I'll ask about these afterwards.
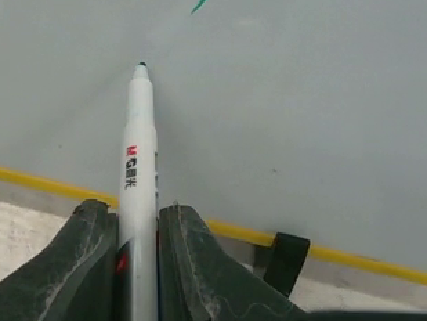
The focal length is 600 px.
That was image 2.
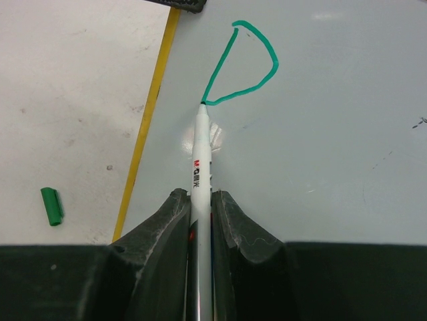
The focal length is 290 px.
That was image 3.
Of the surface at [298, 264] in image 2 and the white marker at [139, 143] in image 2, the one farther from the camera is the surface at [298, 264] in image 2.
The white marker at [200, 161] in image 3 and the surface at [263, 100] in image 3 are 49 millimetres apart.
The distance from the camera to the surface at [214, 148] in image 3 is 177 millimetres.
